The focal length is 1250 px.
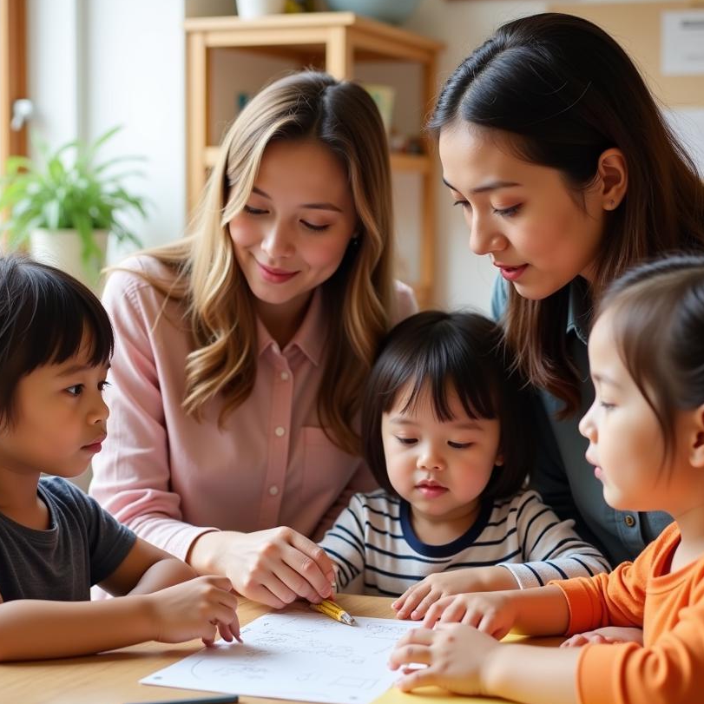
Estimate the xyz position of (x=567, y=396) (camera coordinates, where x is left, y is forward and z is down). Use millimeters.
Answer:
(-300, 1751, 62)

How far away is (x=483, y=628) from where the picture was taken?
126 centimetres

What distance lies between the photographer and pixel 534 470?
1895mm

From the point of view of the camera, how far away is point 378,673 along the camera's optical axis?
3.86ft

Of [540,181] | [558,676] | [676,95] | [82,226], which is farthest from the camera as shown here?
[676,95]

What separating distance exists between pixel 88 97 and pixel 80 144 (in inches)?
8.6

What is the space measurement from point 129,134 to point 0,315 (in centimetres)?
208

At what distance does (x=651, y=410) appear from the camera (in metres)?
1.11

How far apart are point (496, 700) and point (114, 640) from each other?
0.39 metres

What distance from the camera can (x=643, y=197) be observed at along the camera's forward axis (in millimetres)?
1568

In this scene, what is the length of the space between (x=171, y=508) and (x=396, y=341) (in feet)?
1.36

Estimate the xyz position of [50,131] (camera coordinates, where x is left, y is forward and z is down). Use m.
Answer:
(0.82, 3.43, -0.60)

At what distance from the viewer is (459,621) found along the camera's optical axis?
4.21ft

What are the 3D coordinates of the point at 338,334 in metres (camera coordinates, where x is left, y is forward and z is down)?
(0.02, 2.00, -0.03)

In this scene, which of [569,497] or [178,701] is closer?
[178,701]

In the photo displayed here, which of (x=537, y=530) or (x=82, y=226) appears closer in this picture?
(x=537, y=530)

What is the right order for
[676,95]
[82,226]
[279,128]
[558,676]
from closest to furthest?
[558,676], [279,128], [82,226], [676,95]

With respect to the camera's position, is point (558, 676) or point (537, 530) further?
point (537, 530)

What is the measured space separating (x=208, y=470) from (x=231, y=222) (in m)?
0.38

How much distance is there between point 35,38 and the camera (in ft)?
11.2

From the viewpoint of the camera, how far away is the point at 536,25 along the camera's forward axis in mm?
1593

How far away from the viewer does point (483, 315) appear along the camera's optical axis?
187cm

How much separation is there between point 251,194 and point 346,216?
16 cm
